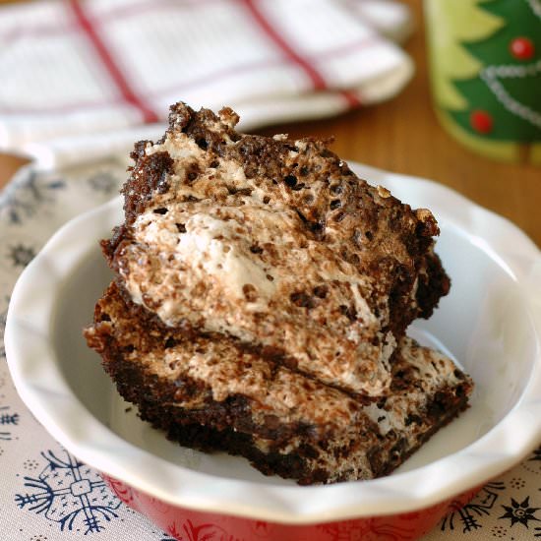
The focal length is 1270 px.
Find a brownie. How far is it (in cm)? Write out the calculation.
Position in the image: (271, 397)
Edge pixels: (89, 344), (440, 427)
Span in pixels = √((440 − 89)² + (427 − 344)²) = 361 px
Actual span ≈ 7.2 cm
Depth = focal length × actual span / span in pixels = 1270 × 7.2 / 361 = 25.3 cm
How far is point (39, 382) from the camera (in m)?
0.255
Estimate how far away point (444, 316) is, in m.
0.312
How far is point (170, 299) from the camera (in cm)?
24.3
